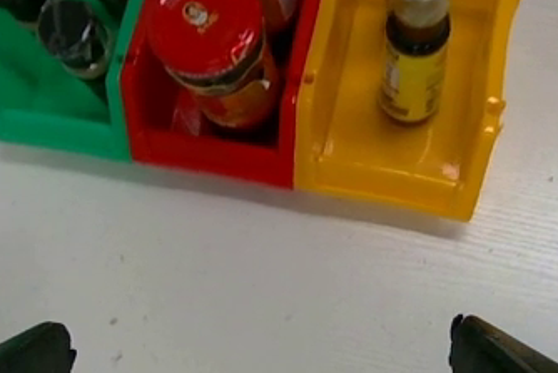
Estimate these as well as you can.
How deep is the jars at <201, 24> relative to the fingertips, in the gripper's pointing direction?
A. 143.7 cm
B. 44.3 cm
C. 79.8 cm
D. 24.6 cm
D. 24.6 cm
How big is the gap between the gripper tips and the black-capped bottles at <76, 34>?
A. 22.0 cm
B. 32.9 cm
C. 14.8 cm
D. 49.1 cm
B. 32.9 cm
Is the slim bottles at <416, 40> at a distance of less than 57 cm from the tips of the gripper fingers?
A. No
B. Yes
B. Yes
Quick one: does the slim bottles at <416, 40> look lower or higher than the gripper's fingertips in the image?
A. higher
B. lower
A. higher
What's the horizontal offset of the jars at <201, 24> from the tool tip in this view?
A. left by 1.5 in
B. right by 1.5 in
A. left by 1.5 in
